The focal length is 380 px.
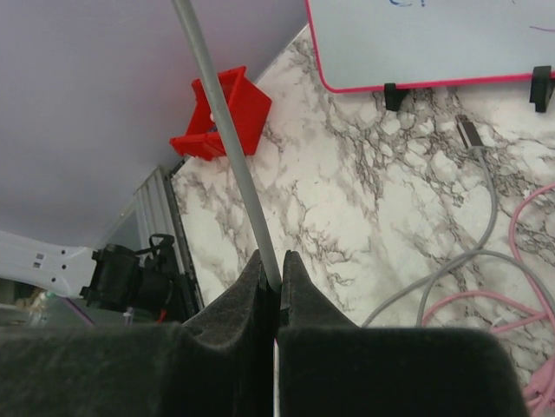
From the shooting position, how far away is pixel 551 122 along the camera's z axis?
1.086 ft

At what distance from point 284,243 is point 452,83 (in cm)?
27.1

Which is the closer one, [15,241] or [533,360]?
[533,360]

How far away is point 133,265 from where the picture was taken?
537 millimetres

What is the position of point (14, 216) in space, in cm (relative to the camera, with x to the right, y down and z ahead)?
(-51.7, 1.6, 75.7)

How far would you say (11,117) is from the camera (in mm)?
632

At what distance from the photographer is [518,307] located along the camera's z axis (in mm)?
297

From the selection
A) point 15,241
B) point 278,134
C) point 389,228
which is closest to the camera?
point 389,228

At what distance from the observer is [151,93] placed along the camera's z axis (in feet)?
2.237

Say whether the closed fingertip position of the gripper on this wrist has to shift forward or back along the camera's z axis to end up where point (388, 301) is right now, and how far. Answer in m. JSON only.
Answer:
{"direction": "forward", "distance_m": 0.222}

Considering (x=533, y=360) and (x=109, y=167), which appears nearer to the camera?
(x=533, y=360)

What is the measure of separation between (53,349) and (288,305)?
0.060 m

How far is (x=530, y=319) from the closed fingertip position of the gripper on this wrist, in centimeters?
24.7

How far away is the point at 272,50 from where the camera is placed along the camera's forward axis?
702 millimetres

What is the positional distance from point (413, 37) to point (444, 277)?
250 mm

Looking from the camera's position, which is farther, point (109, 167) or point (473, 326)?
point (109, 167)

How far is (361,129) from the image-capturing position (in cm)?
47.6

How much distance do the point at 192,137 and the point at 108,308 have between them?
27.4cm

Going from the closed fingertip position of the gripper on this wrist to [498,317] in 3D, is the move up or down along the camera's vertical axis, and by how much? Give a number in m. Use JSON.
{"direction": "down", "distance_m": 0.072}

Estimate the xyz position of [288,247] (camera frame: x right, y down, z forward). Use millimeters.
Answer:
(15, 50, 487)

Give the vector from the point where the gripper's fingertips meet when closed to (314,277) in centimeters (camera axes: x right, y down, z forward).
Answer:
(4.3, 6.2, 29.6)

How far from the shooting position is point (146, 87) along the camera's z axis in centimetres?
67.2

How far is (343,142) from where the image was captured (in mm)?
488

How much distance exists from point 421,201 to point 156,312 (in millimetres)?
431

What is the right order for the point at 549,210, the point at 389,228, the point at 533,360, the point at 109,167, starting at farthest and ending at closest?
the point at 109,167
the point at 389,228
the point at 549,210
the point at 533,360

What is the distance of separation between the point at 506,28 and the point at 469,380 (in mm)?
394

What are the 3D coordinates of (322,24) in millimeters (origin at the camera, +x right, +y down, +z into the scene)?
(56, -229, 467)
